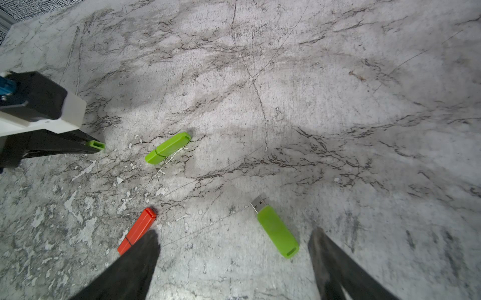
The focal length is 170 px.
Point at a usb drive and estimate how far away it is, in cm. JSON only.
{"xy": [281, 236], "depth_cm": 15.9}
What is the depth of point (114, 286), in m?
0.07
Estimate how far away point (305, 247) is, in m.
0.16
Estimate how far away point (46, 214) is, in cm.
25.9
